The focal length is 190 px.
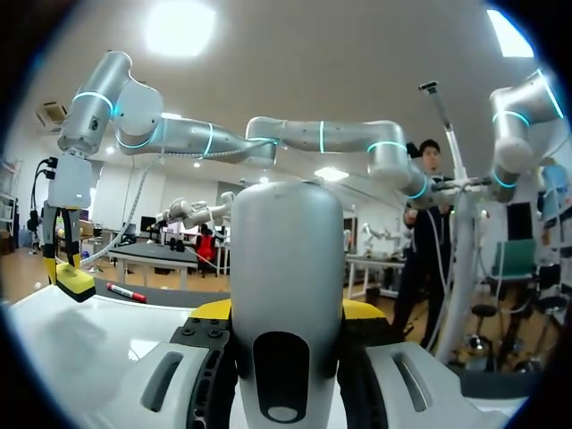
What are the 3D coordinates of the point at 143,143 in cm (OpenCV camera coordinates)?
(-30.7, -16.3, 28.2)

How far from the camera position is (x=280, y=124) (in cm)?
50.8

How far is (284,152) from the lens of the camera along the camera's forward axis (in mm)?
3407

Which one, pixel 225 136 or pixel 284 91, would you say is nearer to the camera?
pixel 225 136

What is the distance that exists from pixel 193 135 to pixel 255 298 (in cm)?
43.5

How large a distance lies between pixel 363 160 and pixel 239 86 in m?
2.588

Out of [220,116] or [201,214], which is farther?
[220,116]

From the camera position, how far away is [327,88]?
1.742 metres

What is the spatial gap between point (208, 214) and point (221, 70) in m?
1.606

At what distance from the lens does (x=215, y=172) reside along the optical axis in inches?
170.91

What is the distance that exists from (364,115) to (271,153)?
2.271 m

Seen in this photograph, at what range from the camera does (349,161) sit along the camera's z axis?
3.459 m

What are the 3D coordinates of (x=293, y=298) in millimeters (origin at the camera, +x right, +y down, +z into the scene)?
(1, 28, 65)

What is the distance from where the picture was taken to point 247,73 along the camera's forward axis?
156.7 cm

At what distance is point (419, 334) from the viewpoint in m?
1.385

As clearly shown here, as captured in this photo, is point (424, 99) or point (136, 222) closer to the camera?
point (424, 99)

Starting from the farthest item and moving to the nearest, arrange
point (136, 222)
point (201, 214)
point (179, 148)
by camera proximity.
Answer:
point (136, 222) → point (201, 214) → point (179, 148)

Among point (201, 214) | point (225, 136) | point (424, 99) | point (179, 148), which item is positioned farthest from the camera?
point (424, 99)

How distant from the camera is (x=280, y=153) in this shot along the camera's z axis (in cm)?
344.5

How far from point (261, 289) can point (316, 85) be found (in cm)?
229.5

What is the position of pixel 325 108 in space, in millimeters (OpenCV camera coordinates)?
(461, -1465, 2121)

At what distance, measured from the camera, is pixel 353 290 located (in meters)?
3.543

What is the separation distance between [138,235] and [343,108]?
15.824 ft
